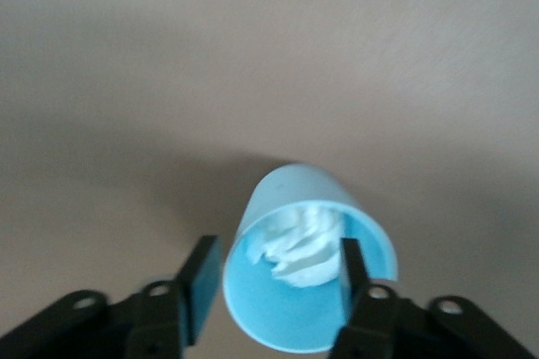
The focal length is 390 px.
(1) Which way is the cup near column 290, row 319 from the hand, and how far along each of the hand's axes? Roughly is fine.
Solution: Relative to the gripper's fingertips, the cup near column 290, row 319 is positioned 0 cm to the right, 3 cm down and 1 cm forward.
